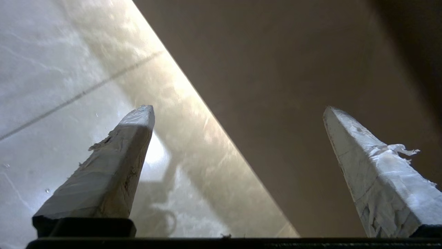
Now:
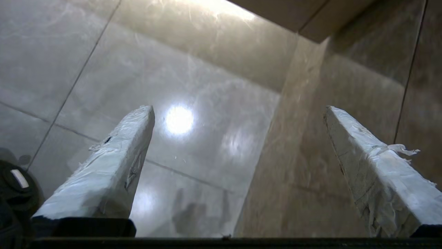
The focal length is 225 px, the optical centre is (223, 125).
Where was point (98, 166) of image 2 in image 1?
on the gripper
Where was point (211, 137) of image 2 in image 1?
[175, 224]
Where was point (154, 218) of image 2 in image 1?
out of view
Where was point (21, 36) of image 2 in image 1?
out of view
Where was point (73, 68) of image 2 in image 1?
[26, 88]
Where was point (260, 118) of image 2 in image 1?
[242, 213]
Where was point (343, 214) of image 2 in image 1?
out of view
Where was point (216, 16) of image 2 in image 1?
hidden
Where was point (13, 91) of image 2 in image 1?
out of view
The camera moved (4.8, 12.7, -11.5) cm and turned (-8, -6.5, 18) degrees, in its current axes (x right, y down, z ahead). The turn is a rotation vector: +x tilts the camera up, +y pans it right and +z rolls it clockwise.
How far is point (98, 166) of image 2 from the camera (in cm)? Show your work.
Match in image 1: it moves with the camera, so can't triangulate
Depth ≈ 8.6 cm
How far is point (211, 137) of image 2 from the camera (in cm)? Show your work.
Match in image 1: (175, 224)
Lens distortion: small
Corrected for the turn = (175, 224) rotated by (8, 6.5, -18) degrees = (229, 193)
Disparity in y = 193 - 137 = 56 px
Pixels from centre = 193 - 125 = 68 px
Depth = (focal length · move down - pixels from centre · move ahead) / disparity = (225 · 12.7 - 68 · (-11.5)) / 56 = (2857.5 - (-782)) / 56 = 3639.5 / 56 = 65.0 cm
